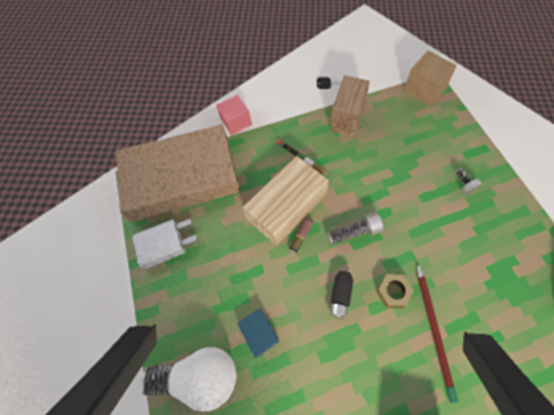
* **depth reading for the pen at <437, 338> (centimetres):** 38.6
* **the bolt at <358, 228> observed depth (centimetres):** 42.9
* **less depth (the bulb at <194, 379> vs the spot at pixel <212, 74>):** bulb at <194, 379>
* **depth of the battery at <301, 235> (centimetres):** 43.9
